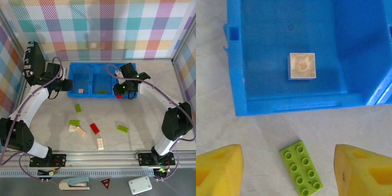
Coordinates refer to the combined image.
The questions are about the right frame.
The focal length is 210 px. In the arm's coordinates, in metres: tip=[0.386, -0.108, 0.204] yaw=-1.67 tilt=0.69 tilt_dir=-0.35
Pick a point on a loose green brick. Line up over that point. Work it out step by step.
Loose green brick: at (302, 170)
Spot straight below the gripper: (258, 132)
Offset right in the picture ≈ 0.053 m
Offset up in the picture ≈ -0.045 m
Picture right, in the arm's axes = (cos(yaw), sin(yaw)) = (cos(-1.67), sin(-1.67)) = (-0.099, -0.995)
Picture up, in the arm's axes = (-sin(yaw), cos(yaw)) = (0.995, -0.099)
Move = offset right × picture right + offset up × picture up = 0.053 × (-0.099, -0.995) + (-0.045) × (0.995, -0.099) = (-0.050, -0.048) m
Goal = tip + move = (0.386, -0.108) + (-0.050, -0.048) = (0.336, -0.156) m
Length of the move = √((-0.050)² + (-0.048)²) = 0.069 m
Lined up before moving (within 0.02 m)? 0.069 ≥ 0.02, so no
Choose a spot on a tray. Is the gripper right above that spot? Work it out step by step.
Tray: at (233, 25)
Spot straight below the gripper: (258, 132)
Offset right in the picture ≈ -0.030 m
Offset up in the picture ≈ 0.089 m
Picture right, in the arm's axes = (cos(yaw), sin(yaw)) = (cos(-1.67), sin(-1.67)) = (-0.099, -0.995)
Picture up, in the arm's axes = (-sin(yaw), cos(yaw)) = (0.995, -0.099)
Move = offset right × picture right + offset up × picture up = -0.030 × (-0.099, -0.995) + 0.089 × (0.995, -0.099) = (0.092, 0.021) m
Goal = tip + move = (0.386, -0.108) + (0.092, 0.021) = (0.478, -0.087) m
Length of the move = √(0.092² + 0.021²) = 0.094 m
Lined up (within 0.02 m)? 0.094 ≥ 0.02, so no
